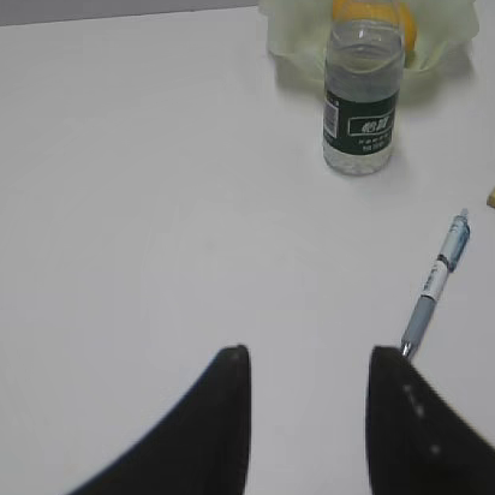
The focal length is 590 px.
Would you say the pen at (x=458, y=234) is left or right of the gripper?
right
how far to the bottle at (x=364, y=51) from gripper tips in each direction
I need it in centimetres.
4.5 centimetres right, 4.1 centimetres up and 33.7 centimetres forward
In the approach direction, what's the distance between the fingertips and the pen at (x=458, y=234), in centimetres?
31.4 centimetres
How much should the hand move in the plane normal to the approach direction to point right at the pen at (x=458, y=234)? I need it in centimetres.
11.9 centimetres right and 9.0 centimetres down
